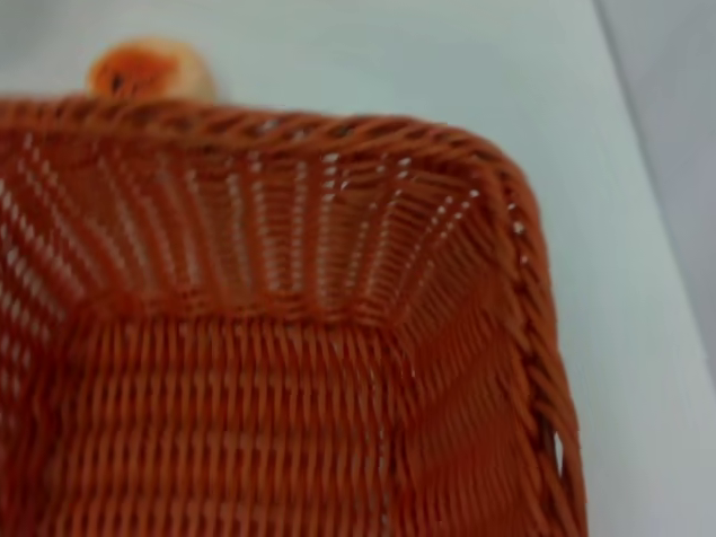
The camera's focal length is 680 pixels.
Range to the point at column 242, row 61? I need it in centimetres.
Somewhere near 39.7 cm.

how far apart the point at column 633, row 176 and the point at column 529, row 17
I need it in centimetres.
~15.3 cm

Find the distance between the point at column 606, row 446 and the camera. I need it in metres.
Somewhere near 0.324 m.

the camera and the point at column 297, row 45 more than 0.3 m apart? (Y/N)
Y

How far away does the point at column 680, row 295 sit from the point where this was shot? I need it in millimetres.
Somewhere near 385 mm.

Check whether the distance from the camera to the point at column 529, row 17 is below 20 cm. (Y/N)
N

